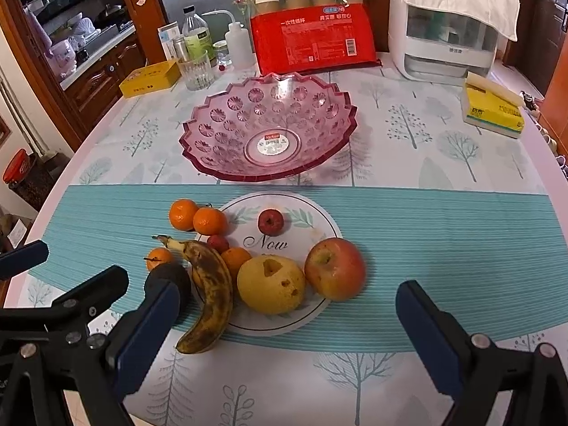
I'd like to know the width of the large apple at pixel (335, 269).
6.9 centimetres

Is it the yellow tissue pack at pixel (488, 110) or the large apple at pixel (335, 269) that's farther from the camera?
The yellow tissue pack

